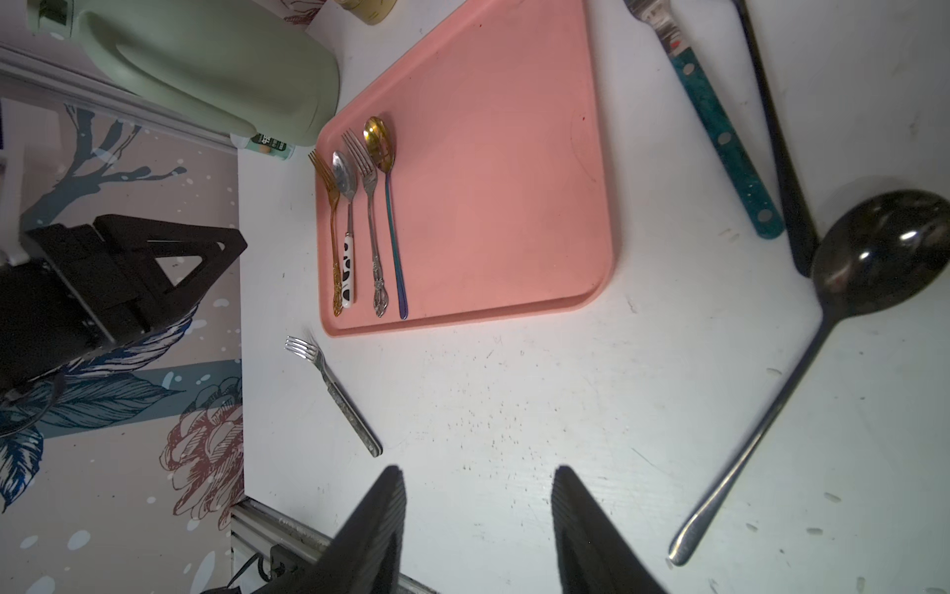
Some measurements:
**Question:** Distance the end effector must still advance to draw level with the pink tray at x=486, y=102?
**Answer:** 27.7 cm.

